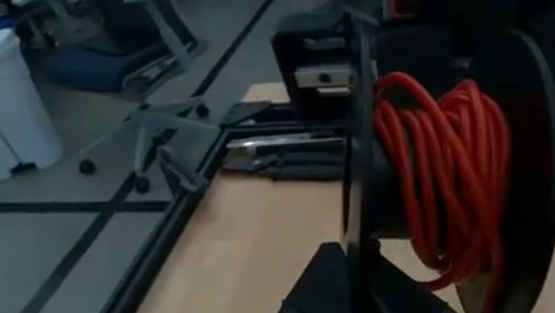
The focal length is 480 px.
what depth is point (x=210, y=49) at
332.4 centimeters
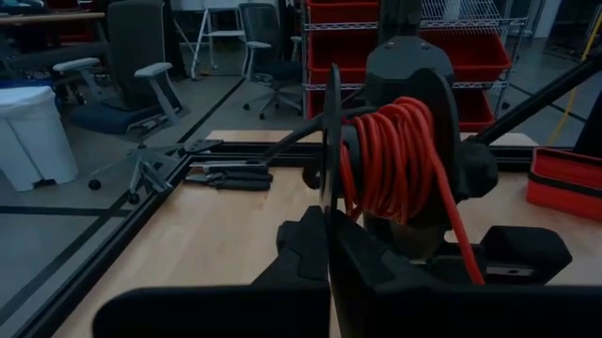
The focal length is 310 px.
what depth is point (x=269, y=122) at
292.9 centimeters
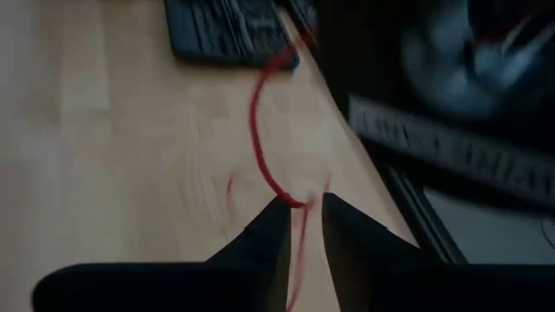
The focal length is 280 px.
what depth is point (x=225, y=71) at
38.5 centimeters
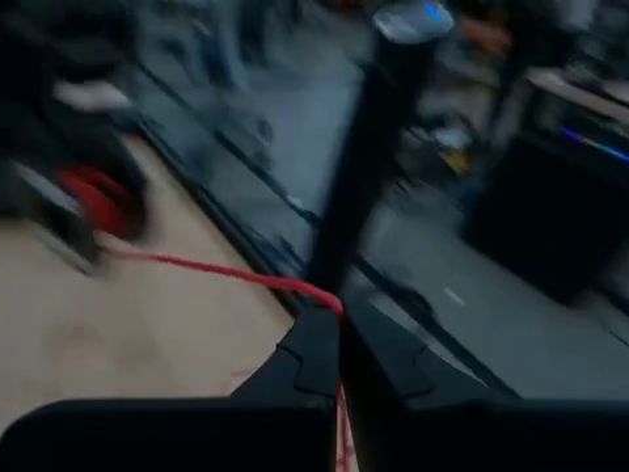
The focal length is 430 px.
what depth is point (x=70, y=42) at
24.7 centimeters
